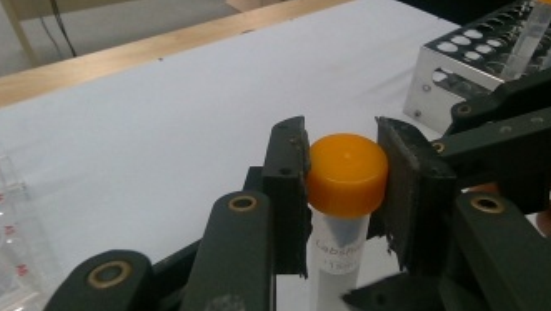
I'm wondering how far the spot at pixel (x=488, y=203) is from the spot at pixel (x=60, y=98). (in mm) Answer in JSON. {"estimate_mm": 397}
How far does the spot at pixel (x=165, y=4) lie from the point of view of this shot in mm? Answer in JSON. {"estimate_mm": 2282}
distance camera the spot at pixel (x=363, y=85)
(in mm) Answer in JSON. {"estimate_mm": 392}
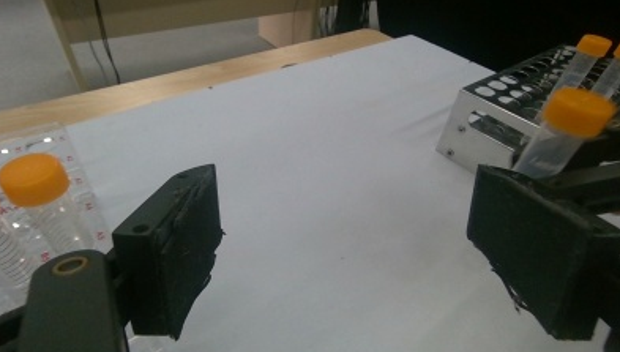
I'm wondering how far the spot at pixel (x=161, y=32) is from the spot at pixel (x=171, y=243). (in mm) Answer in JSON. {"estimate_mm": 2539}
How far does the spot at pixel (x=52, y=32) lie from the point of view of this shot in mm? Answer in JSON. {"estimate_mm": 2133}
distance camera the spot at pixel (x=161, y=32)
(in mm) Answer in JSON. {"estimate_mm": 2228}
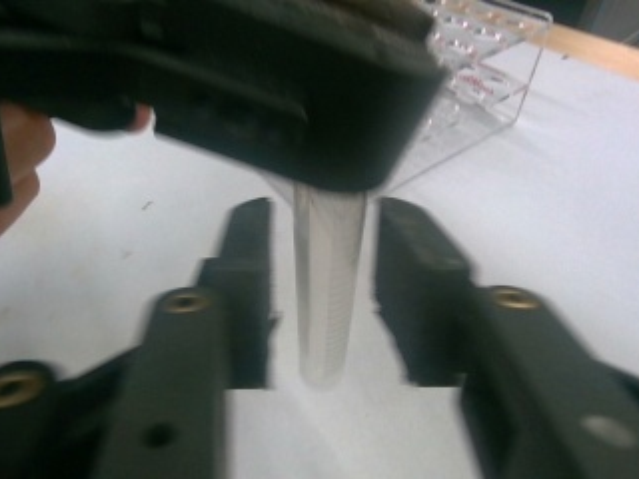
I'm wondering how far the spot at pixel (x=454, y=188) is from the spot at pixel (x=628, y=64). (in mm) Answer in JSON. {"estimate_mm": 269}
How far does the spot at pixel (x=562, y=244) lie from the point of view of this shot in mm? Answer in JSON. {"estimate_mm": 240}
distance camera the spot at pixel (x=78, y=442)
(in mm) Answer in JSON. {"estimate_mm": 59}
